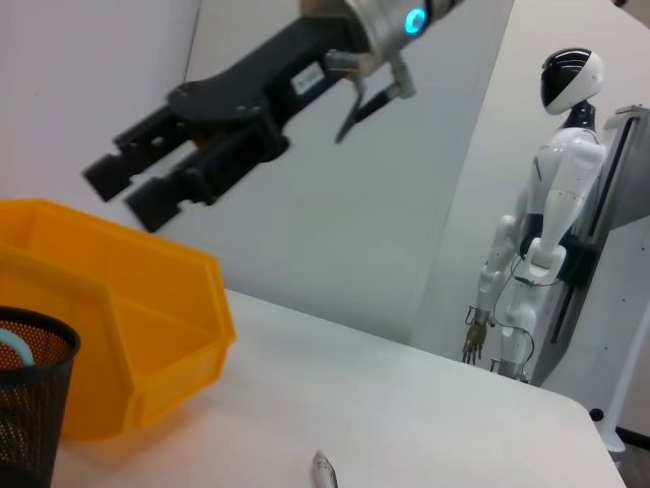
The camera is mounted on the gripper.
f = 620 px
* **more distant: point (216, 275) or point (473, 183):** Point (473, 183)
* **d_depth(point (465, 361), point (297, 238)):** 1.690 meters
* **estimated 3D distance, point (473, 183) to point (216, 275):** 2.182 meters
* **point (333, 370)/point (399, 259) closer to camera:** Point (333, 370)
